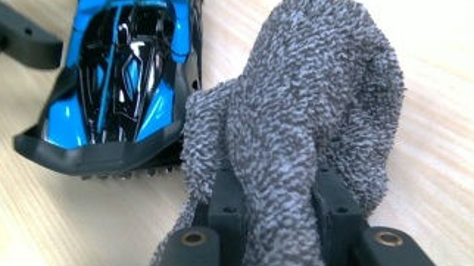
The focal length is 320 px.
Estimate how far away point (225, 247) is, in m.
0.07
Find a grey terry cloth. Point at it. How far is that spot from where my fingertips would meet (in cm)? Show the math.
Where the fingertips would meet: at (270, 193), depth ~ 11.2 cm
Grey terry cloth: at (305, 113), depth ~ 7.6 cm
Forward = object depth - fingertip depth = 7.6 - 11.2 = -3.6 cm
Right of the fingertips ~ 0.6 cm
Down from the fingertips ~ -2.2 cm
Straight-line distance = sqrt(forward**2 + right**2 + down**2) = sqrt((-3.6)**2 + 0.6**2 + (-2.2)**2) = 4.3 cm
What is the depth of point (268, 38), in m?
0.09
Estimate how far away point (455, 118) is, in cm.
14.9
